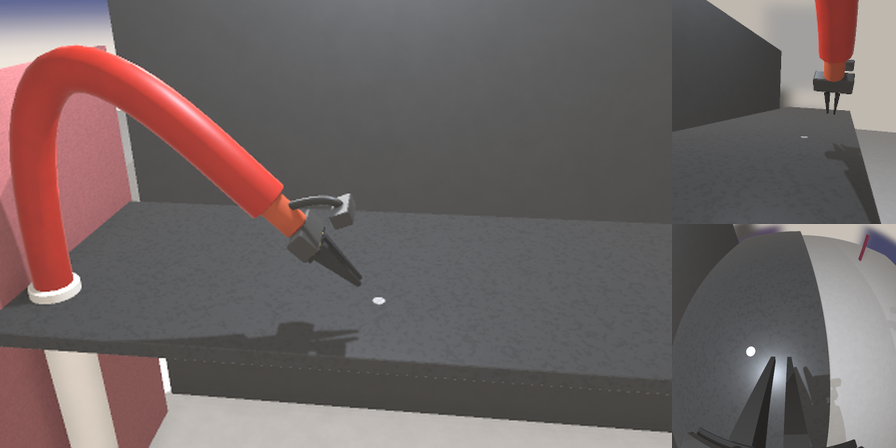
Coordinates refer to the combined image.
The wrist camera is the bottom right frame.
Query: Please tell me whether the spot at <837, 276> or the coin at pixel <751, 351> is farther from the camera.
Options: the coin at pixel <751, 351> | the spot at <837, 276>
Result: the spot at <837, 276>
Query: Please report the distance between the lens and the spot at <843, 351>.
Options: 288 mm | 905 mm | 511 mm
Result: 905 mm
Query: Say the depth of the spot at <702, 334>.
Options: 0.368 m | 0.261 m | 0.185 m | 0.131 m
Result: 0.261 m
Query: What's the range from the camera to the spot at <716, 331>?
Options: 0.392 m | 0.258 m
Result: 0.258 m
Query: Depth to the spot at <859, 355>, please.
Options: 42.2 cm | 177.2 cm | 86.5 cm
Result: 86.5 cm
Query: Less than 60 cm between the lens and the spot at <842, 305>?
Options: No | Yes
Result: No
